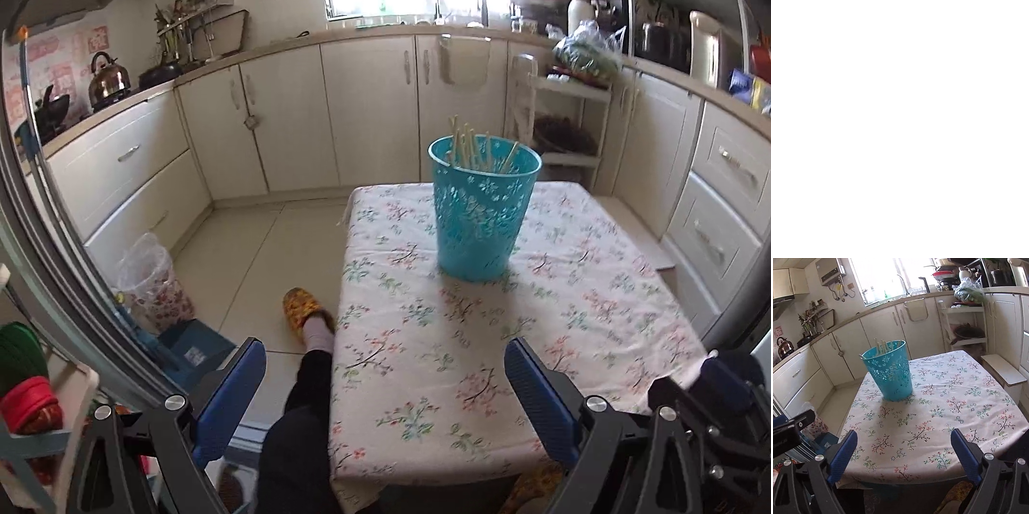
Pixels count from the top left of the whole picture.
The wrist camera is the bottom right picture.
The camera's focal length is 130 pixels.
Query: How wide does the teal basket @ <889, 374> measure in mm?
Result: 114 millimeters
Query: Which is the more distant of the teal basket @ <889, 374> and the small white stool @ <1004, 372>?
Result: the small white stool
